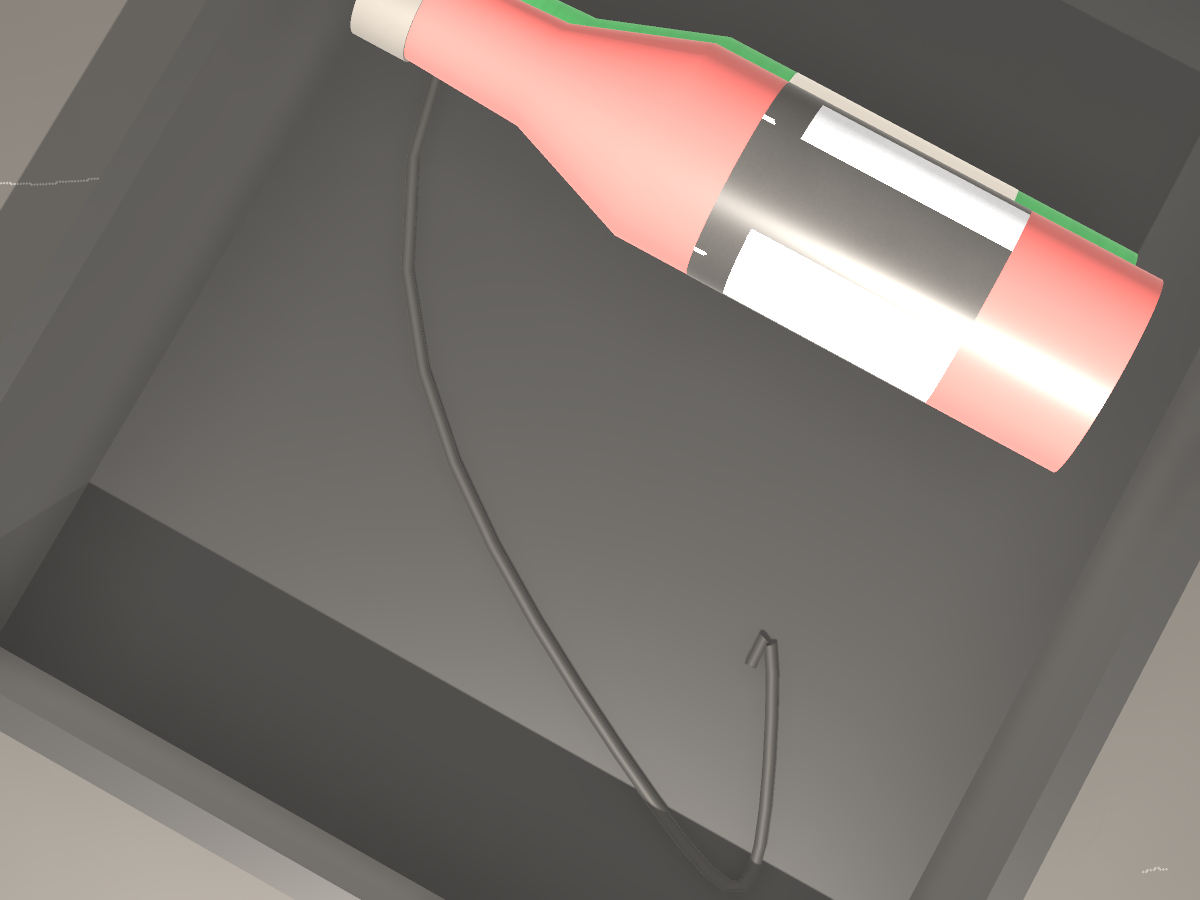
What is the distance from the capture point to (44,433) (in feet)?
2.067

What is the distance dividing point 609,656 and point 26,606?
181mm

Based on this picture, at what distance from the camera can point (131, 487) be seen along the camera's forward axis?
69.7 centimetres

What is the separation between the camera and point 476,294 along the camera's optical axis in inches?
27.75

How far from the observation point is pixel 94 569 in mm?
693

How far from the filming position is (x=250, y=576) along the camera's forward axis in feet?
2.273

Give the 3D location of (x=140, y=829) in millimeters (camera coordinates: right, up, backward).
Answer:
(-141, -116, -685)

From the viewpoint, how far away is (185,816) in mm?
567

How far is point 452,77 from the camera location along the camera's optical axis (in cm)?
62.1

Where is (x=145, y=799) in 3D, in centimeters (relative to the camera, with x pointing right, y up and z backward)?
(-11.6, -8.9, -56.8)

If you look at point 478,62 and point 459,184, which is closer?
point 478,62

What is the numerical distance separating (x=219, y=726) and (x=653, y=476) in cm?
15.5

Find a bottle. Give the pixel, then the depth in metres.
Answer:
(803,214), 0.590 metres

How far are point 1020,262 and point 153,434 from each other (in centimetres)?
27.8

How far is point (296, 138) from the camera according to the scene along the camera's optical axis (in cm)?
71.2

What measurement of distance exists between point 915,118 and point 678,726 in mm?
207

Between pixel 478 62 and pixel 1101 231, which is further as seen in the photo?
pixel 1101 231
